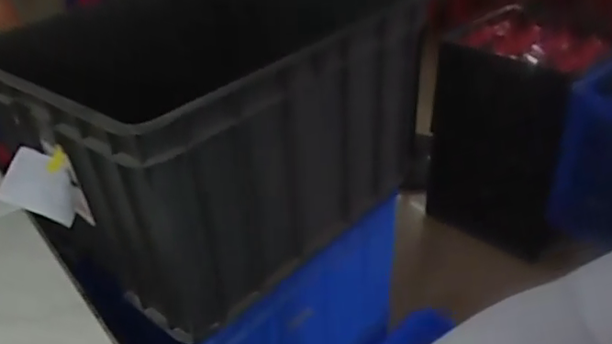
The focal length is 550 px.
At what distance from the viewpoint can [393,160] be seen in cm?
127.9

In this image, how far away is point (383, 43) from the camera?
89.9 centimetres

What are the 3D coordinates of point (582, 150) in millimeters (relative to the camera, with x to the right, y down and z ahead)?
(658, -49, 1349)

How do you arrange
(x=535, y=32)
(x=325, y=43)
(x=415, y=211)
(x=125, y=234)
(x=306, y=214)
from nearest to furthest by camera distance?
(x=125, y=234), (x=325, y=43), (x=306, y=214), (x=535, y=32), (x=415, y=211)

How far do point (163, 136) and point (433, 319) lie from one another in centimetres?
82.6

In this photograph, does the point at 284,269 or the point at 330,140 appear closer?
the point at 284,269

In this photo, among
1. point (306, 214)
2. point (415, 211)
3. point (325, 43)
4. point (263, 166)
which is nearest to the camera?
point (325, 43)

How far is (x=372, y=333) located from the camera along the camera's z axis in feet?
3.679

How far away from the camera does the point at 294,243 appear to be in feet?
4.202

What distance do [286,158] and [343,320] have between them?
13.47 inches

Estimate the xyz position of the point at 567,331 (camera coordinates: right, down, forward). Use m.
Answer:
(0.169, 0.103, 0.357)

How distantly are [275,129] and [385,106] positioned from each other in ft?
0.927

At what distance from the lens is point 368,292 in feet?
3.522

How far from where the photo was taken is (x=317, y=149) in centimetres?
104.3

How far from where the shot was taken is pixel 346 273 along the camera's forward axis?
103.4 centimetres

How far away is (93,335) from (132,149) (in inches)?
10.30

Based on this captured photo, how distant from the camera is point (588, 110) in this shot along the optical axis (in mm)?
1380

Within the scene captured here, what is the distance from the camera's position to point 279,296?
35.39 inches

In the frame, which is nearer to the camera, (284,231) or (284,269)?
(284,269)

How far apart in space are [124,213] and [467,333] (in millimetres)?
418

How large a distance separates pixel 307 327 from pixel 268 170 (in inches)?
12.30

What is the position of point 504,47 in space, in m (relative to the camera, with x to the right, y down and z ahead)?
(0.601, -0.377, 1.734)

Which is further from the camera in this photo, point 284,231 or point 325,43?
point 284,231
